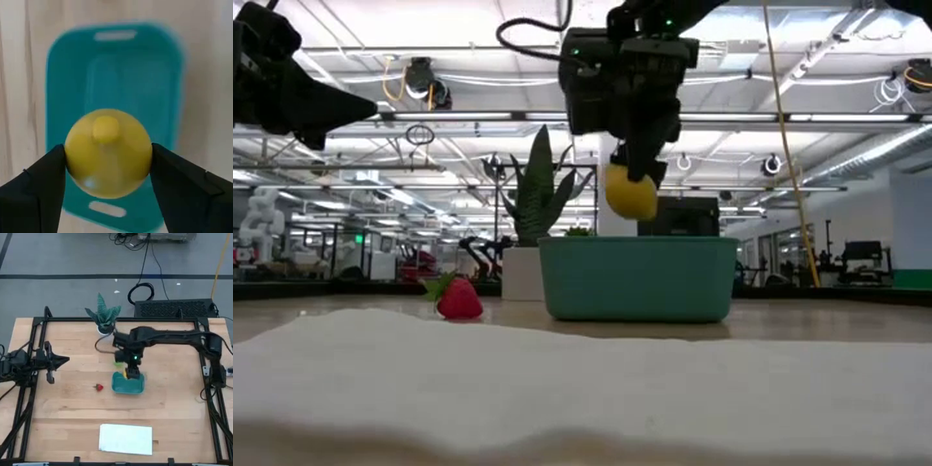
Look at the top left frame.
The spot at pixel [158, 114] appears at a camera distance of 7.9 inches.
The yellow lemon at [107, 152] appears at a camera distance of 3.5 inches.
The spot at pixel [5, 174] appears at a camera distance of 11.1 inches.
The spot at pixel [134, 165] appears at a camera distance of 3.6 inches.
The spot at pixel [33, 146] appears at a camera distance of 10.1 inches.
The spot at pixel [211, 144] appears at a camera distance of 7.6 inches.
